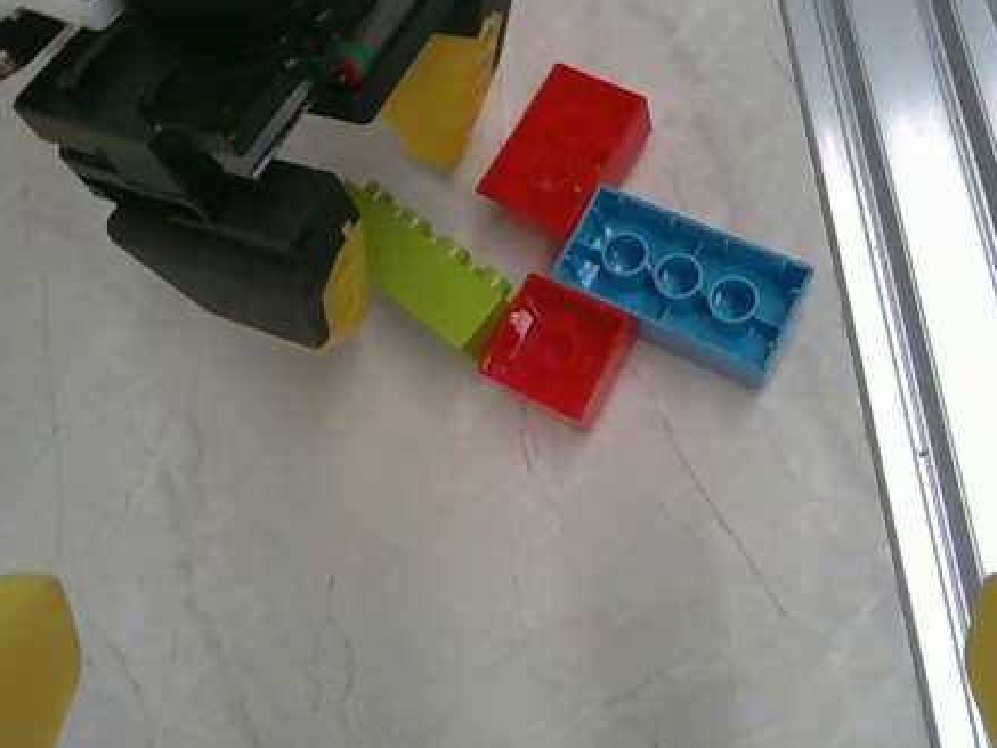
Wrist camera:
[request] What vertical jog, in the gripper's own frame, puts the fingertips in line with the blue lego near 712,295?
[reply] You'd move 3.5 cm down.
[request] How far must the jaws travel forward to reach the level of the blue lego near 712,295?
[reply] 14.5 cm in the pointing direction.
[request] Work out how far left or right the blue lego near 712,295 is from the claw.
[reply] Best guess: 5.2 cm right.
